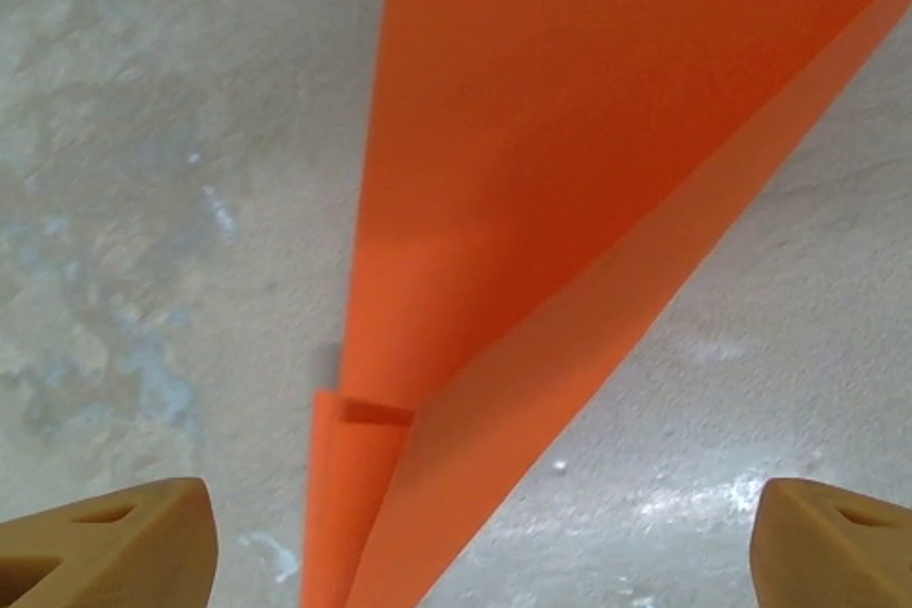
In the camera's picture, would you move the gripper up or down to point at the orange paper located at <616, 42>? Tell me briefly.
Up, in its own frame.
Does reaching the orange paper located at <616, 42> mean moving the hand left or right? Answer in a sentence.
The answer is right.
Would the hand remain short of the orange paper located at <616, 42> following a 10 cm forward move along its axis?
No
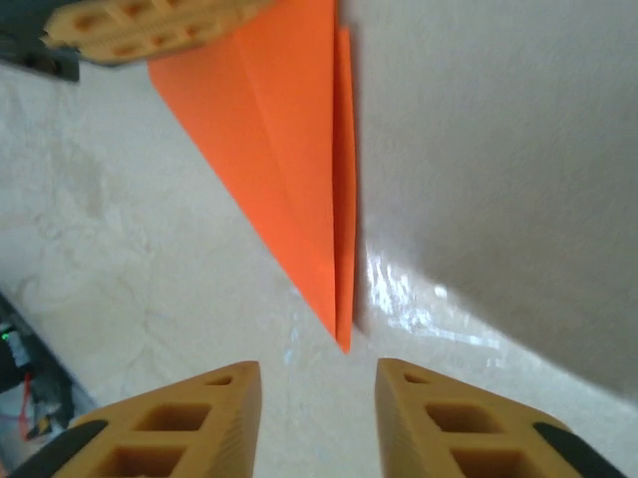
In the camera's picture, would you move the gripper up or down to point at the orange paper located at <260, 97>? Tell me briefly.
Up, in its own frame.
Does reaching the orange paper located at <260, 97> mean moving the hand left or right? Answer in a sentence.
The answer is left.
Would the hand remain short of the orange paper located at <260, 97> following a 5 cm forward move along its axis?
Yes
